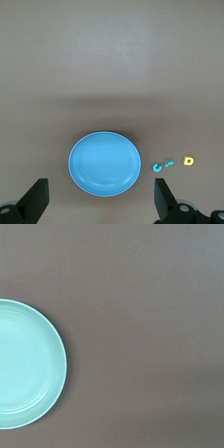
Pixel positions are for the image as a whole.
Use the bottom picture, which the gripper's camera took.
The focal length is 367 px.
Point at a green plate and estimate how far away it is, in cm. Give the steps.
Position in the image: (0, 364)
Endpoints: (0, 299), (0, 429)
Size in the image = 429 - 299 = 130 px
Physical size ≈ 19.9 cm
Depth = focal length × physical size / size in the image = 367 × 19.9 / 130 = 56.2 cm
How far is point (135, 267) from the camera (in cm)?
54.3
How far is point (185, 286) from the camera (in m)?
0.548
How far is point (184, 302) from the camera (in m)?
0.552
